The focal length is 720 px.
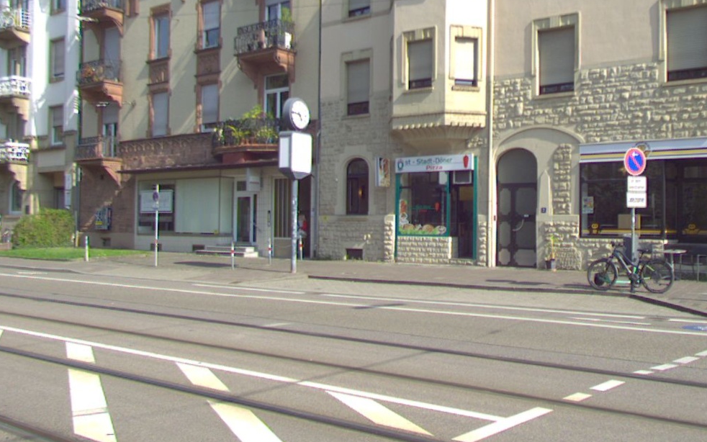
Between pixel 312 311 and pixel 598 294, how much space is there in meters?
6.78

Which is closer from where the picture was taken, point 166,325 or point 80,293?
point 166,325

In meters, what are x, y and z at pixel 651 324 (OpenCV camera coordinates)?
(5.02, 1.69, 11.78)

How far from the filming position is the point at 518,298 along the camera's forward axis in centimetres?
1621

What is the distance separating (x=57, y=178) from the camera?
39908 mm

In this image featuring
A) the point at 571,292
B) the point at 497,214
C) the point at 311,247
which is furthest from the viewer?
the point at 311,247

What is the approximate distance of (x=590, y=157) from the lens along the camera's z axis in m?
19.9

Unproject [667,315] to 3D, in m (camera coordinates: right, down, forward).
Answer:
(5.85, 1.71, 12.99)

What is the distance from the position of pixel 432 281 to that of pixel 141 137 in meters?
19.8

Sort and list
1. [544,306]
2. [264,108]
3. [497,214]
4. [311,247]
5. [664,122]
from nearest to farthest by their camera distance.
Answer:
[544,306] < [664,122] < [497,214] < [311,247] < [264,108]

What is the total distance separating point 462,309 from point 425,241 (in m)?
9.44

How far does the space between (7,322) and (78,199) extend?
2803 cm

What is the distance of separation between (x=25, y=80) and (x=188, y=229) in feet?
50.8

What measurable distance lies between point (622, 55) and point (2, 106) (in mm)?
35063

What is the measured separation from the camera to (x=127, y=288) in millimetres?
18662

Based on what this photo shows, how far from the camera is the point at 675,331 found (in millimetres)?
10778

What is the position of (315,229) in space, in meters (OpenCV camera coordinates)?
(-1.34, 0.32, 26.73)

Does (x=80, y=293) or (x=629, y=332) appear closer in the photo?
(x=629, y=332)

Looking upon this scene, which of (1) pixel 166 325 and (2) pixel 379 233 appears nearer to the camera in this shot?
(1) pixel 166 325

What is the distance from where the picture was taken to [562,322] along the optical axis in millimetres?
11538

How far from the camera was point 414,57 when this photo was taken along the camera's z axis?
22846mm

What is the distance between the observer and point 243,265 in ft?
83.2

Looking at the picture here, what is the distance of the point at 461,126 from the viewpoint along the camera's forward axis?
22.0 metres
